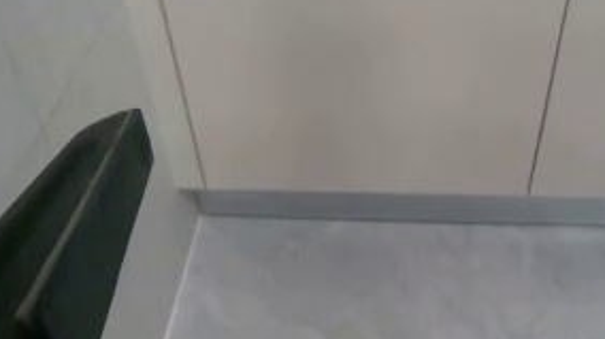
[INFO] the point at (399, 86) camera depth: 29.0 inches
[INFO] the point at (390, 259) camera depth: 35.4 inches
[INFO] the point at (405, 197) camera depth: 36.1 inches
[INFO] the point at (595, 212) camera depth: 35.4 inches
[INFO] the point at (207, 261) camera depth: 36.2 inches
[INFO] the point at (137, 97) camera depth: 29.1 inches
